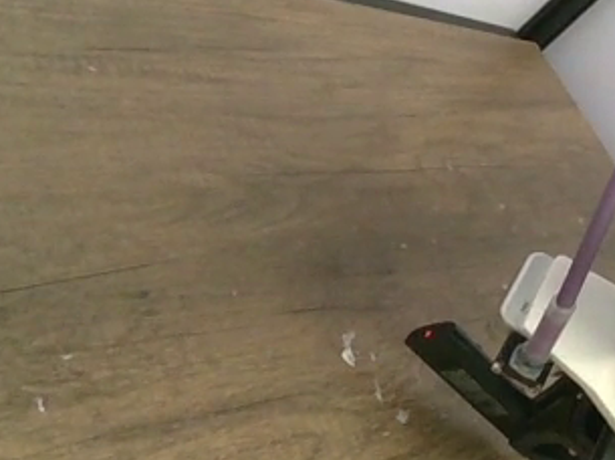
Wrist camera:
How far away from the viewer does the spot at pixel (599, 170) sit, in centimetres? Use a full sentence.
The camera depth at the spot at pixel (599, 170) is 77.3 centimetres.
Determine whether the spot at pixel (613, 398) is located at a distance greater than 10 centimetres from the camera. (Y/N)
Y
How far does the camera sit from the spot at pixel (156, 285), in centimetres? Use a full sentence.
The camera is separated from the spot at pixel (156, 285) by 37.4 centimetres.
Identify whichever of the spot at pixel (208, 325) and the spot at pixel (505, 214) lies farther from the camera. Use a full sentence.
When the spot at pixel (208, 325) and the spot at pixel (505, 214) are compared by camera distance, the farther is the spot at pixel (505, 214).
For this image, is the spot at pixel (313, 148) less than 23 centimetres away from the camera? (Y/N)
N
